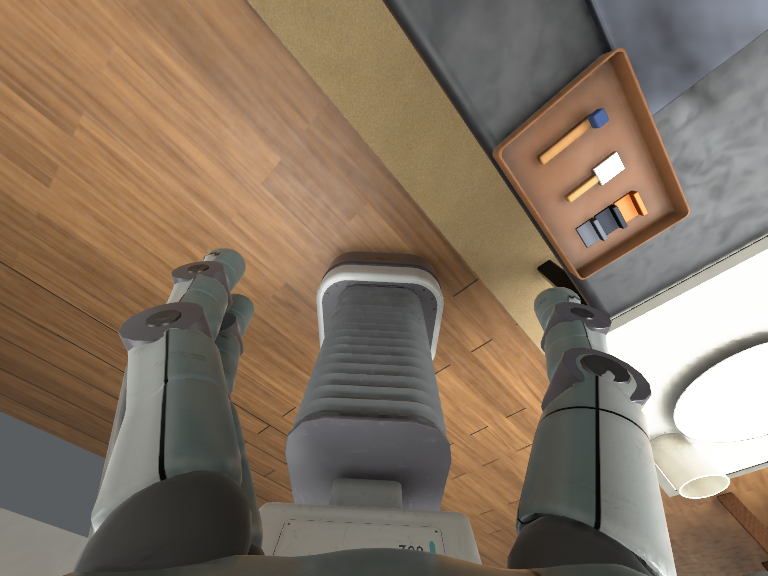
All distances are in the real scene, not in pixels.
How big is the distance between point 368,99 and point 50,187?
130.8cm

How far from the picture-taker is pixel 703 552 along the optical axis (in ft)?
7.942

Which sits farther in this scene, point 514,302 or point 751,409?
point 514,302

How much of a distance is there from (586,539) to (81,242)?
1795mm

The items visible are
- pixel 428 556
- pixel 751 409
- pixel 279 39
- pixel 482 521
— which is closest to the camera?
pixel 428 556

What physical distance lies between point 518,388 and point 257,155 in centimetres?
170.1

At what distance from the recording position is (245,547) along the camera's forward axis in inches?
1.48

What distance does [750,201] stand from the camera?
35.2 cm

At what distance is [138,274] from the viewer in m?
1.265

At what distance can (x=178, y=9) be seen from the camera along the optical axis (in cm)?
83.2

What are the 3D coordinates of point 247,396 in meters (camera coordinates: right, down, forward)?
(-0.813, 0.646, 1.632)

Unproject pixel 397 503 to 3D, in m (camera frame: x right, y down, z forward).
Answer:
(0.025, 0.402, 0.511)

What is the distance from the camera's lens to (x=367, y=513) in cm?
44.0

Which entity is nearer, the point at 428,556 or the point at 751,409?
the point at 428,556

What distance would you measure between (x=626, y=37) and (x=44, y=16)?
1533mm

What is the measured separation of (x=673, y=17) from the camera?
266mm

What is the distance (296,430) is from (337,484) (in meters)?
0.156

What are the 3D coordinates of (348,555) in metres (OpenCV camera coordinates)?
(-0.004, 0.032, 0.033)

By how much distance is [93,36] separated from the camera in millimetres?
868

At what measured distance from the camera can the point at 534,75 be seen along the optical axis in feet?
0.975

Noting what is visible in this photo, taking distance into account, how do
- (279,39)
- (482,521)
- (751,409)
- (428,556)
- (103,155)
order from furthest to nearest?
(482,521)
(103,155)
(279,39)
(751,409)
(428,556)

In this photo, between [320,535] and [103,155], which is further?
[103,155]

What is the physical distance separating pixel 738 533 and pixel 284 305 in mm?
4003
